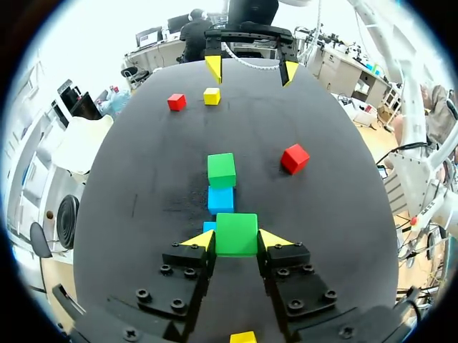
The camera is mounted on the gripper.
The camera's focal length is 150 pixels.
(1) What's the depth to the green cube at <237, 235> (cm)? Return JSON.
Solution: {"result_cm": 10.0}
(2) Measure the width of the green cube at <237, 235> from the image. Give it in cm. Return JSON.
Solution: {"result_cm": 2.9}
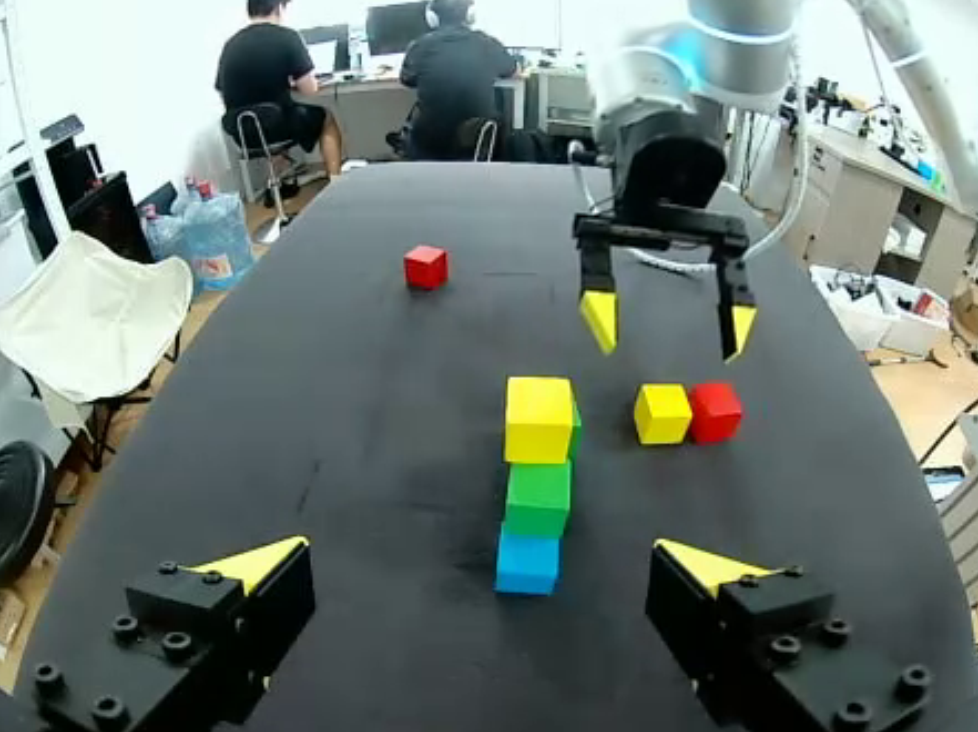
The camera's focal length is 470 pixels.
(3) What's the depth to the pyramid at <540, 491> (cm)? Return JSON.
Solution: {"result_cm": 21.5}
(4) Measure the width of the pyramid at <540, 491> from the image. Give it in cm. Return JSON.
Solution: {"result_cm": 3.1}
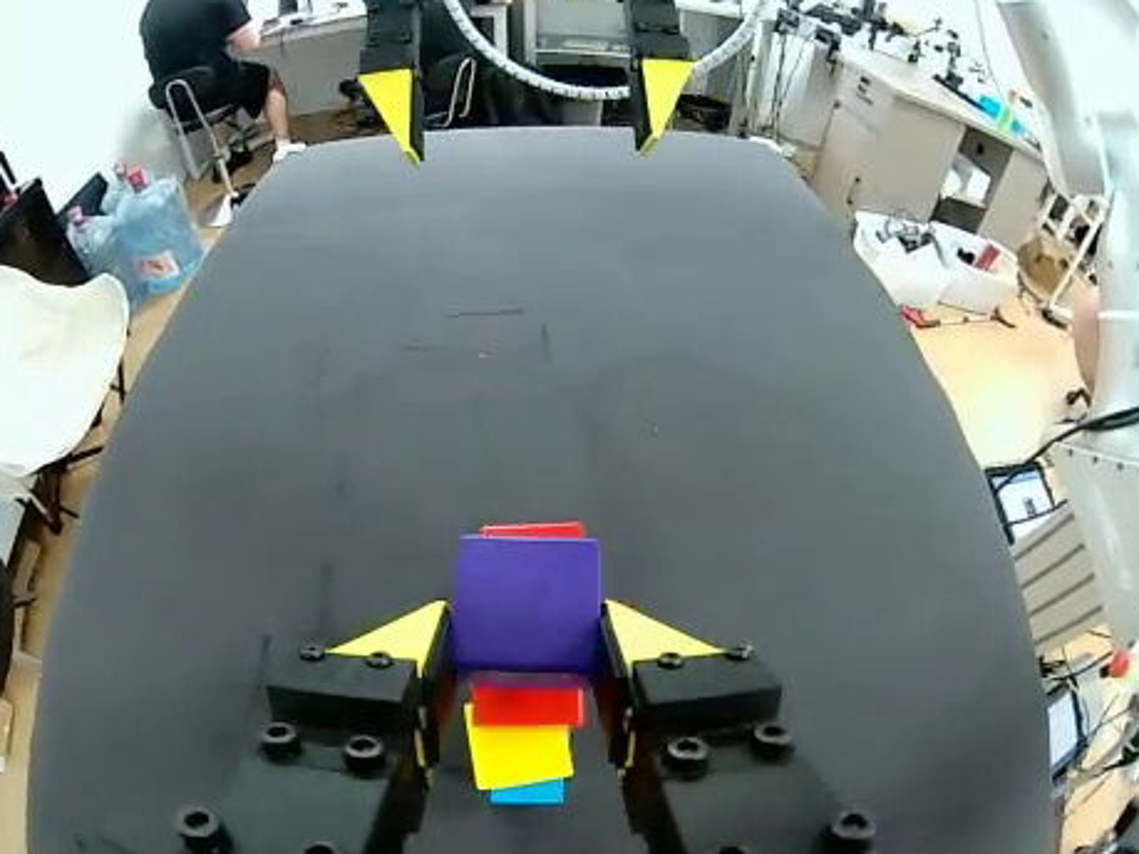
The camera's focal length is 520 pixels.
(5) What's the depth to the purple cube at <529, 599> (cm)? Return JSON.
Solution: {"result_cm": 10.1}
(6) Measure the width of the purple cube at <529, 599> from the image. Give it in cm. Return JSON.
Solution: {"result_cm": 3.0}
